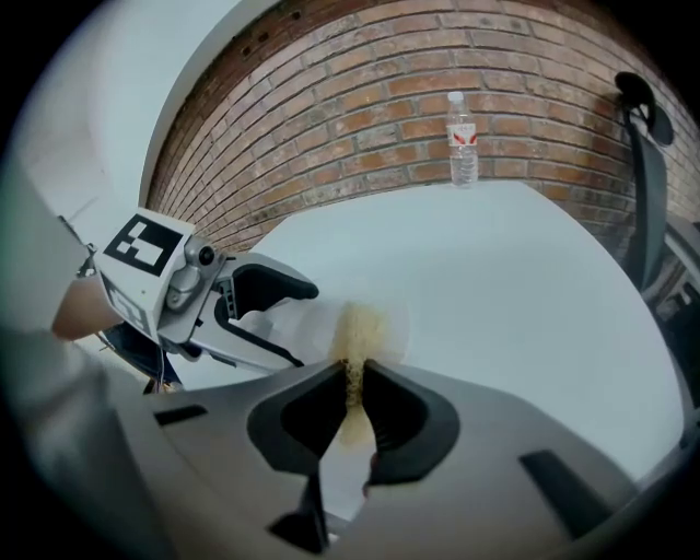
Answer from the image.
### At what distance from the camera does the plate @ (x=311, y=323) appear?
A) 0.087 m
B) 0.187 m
B

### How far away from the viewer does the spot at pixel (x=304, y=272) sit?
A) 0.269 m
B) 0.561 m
A

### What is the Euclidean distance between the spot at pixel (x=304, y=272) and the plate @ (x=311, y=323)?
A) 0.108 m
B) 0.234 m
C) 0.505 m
A

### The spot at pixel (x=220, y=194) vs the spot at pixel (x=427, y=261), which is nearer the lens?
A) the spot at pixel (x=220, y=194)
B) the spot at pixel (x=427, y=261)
B

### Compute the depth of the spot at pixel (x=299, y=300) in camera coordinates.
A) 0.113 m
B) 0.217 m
B

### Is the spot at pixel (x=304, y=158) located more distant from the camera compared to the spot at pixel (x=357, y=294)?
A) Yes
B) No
A

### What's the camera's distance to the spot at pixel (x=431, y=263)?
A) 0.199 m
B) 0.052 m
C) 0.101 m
A

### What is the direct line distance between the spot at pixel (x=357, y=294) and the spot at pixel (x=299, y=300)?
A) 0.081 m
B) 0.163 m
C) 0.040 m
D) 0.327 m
A

